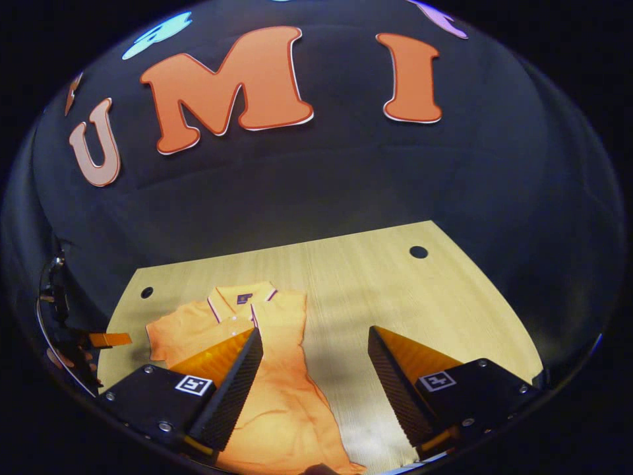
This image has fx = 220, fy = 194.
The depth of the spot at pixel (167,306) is 44.2cm.
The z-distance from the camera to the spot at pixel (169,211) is 47.4cm.
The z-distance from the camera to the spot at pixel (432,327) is 33.8cm.
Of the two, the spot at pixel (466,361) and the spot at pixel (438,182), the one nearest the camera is the spot at pixel (466,361).
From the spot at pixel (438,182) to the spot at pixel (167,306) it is 85.5cm.
